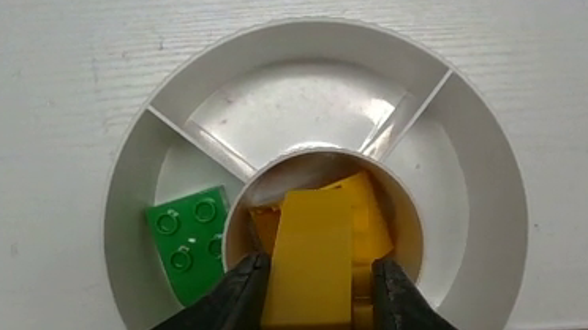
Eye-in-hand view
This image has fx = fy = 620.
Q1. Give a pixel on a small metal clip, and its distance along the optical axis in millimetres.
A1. Small metal clip not found

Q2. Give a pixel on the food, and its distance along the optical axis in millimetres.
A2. Not in this picture

